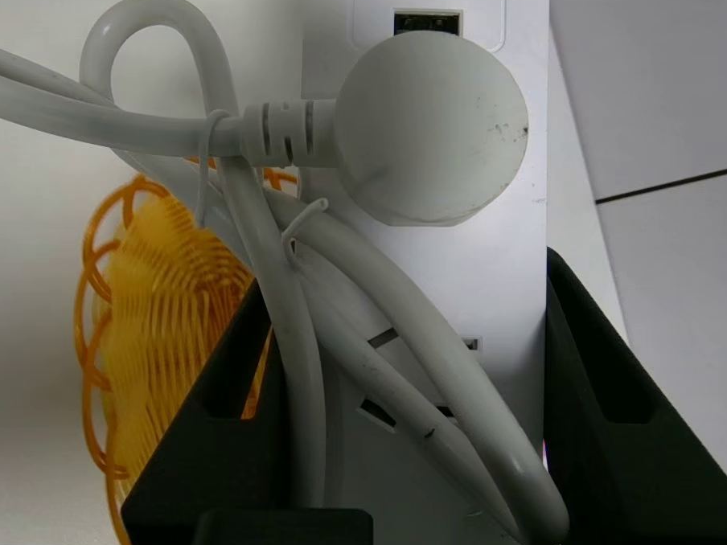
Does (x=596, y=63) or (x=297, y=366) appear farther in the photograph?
(x=596, y=63)

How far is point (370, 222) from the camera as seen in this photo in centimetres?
10.5

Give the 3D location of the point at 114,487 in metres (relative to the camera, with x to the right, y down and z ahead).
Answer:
(-0.105, 0.090, 0.216)

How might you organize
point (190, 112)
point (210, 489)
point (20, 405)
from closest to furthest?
point (210, 489) < point (20, 405) < point (190, 112)

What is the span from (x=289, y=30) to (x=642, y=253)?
281 mm

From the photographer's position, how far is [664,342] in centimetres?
37.6

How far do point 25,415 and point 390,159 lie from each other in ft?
0.66

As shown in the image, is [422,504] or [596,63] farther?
[596,63]

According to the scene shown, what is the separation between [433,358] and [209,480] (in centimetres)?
3.9

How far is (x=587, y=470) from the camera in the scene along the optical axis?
0.264ft

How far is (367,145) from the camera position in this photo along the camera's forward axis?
0.290 feet

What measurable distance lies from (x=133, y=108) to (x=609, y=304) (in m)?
0.35

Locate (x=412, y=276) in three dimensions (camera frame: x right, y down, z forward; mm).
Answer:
(10, 1, 105)

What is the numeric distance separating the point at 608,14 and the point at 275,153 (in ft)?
1.14

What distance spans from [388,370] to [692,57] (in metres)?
0.33

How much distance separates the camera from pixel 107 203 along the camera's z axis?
0.23 meters

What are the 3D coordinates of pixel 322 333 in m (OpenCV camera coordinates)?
(-0.008, 0.011, 0.097)

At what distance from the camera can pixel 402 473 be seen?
0.331 feet

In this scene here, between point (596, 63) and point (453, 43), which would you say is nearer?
point (453, 43)

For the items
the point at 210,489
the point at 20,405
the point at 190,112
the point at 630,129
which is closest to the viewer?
the point at 210,489

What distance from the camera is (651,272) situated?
37.0 cm

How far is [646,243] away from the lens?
1.205 feet

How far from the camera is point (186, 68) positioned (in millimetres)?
256
